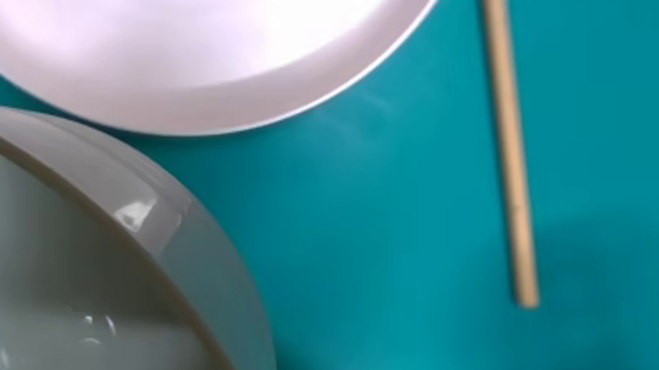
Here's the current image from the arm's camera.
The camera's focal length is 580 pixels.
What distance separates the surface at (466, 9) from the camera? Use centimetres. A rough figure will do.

21

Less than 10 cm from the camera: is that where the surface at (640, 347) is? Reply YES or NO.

NO

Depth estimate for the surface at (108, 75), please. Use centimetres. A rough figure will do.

19

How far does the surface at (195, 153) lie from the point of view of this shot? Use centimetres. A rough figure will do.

20

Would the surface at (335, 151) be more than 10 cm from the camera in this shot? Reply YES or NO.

YES

